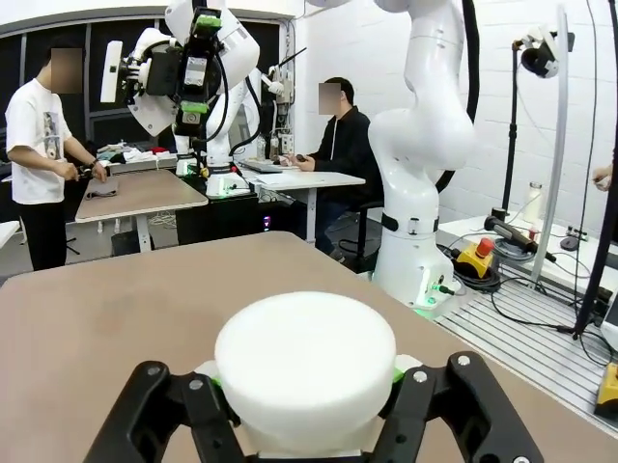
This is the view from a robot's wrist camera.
**Question:** how far between the surface at (411, 204) and the surface at (88, 241)
Give it in cm. Roughly is fine. Format: JSON
**Answer:** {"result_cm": 347}

**Question:** depth check: the surface at (336, 409) vs the surface at (88, 241), which is farther
Format: JSON
**Answer:** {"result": "surface at (88, 241)"}

**Question:** The surface at (163, 328) closer than 70 cm to the lens? Format: JSON
**Answer:** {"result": true}

**Question:** does the surface at (300, 134) sit closer to the lens than the surface at (371, 73) does
Format: JSON
**Answer:** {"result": false}

**Question:** Estimate the distance between the camera and the surface at (382, 350). Give it in cm. Roughly is fine. Format: JSON
**Answer:** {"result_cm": 10}

